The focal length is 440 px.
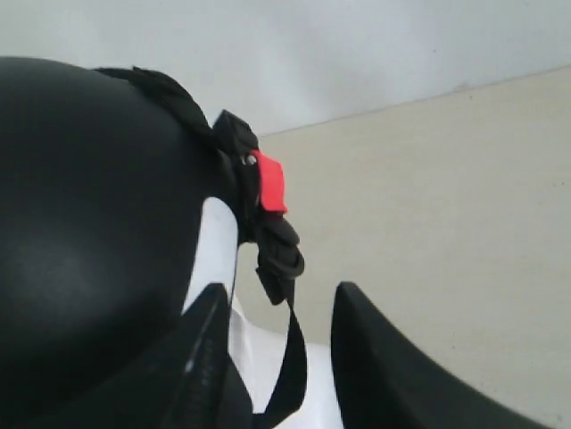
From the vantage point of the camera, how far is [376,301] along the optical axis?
1.522 feet

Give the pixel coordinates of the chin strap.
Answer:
(277,250)

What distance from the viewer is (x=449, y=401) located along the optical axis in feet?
0.219

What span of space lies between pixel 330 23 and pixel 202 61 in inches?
8.17

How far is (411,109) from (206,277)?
52.8 centimetres

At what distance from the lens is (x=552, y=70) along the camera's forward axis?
0.494 metres

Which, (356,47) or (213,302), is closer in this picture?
(213,302)

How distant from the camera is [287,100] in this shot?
2.154 ft

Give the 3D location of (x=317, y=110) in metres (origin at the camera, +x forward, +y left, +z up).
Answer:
(0.658, -0.049, 0.127)

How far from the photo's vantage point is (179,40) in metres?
0.612

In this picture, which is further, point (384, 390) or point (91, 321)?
point (91, 321)

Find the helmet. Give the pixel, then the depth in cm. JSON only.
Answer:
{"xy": [89, 223], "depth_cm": 11.8}

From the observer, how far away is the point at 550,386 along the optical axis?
336 mm

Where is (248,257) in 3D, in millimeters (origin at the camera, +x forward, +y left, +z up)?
(609, 50, -87)

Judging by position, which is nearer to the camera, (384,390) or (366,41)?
(384,390)

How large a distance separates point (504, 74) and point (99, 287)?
530mm

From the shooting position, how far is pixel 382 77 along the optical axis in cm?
56.9

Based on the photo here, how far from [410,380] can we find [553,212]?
0.412 metres

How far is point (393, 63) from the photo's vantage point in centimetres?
54.4
